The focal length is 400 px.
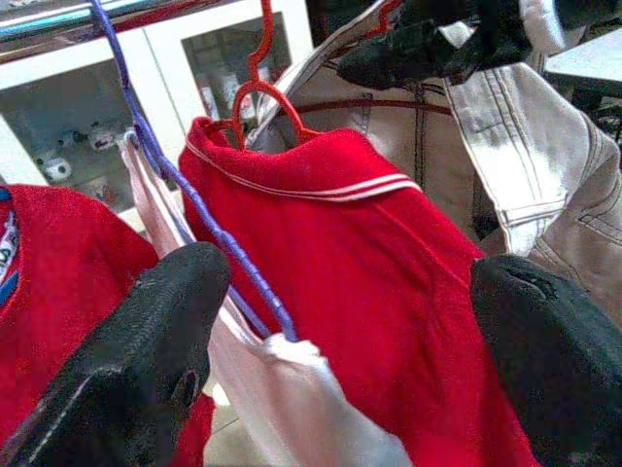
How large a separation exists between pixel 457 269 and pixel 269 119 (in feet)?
0.685

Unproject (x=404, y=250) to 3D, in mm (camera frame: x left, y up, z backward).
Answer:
(-50, -7, -217)

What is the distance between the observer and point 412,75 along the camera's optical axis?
271mm

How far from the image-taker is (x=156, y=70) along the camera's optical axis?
808mm

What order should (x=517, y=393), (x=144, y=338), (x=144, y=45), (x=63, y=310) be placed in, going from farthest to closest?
(x=144, y=45)
(x=63, y=310)
(x=517, y=393)
(x=144, y=338)

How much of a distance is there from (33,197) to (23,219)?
0.086 feet

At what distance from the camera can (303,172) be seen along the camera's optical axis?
9.56 inches

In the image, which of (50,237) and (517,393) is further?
(50,237)

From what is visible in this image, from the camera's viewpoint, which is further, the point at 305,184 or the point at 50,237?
the point at 50,237

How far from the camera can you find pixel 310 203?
25.2 cm

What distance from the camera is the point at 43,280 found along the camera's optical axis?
12.67 inches

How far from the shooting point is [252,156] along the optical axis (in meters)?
0.272

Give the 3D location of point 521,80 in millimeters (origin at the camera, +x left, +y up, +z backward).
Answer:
(-133, 102, -250)

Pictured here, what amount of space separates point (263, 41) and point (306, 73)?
10.2cm

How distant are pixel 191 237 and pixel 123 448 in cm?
22.2

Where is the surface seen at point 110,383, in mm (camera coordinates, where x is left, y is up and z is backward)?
(30, -21, -56)

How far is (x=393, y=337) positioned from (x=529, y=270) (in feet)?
0.509

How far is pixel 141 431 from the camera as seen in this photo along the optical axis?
6.2 centimetres

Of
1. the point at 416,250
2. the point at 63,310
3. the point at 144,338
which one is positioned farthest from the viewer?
the point at 63,310

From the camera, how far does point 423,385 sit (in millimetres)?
218

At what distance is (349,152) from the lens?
0.227 meters

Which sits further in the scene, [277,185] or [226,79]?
[226,79]

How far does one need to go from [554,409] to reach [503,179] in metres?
0.208
